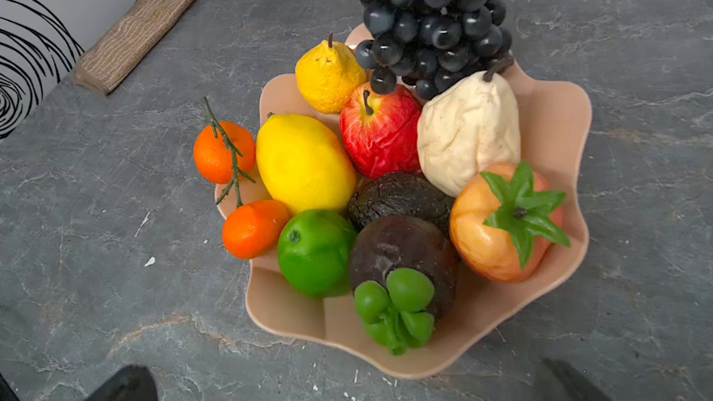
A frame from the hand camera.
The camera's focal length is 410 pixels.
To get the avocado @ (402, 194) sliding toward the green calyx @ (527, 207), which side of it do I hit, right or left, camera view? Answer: left
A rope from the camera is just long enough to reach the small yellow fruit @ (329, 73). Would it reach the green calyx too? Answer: yes
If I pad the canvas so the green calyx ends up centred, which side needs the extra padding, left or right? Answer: right
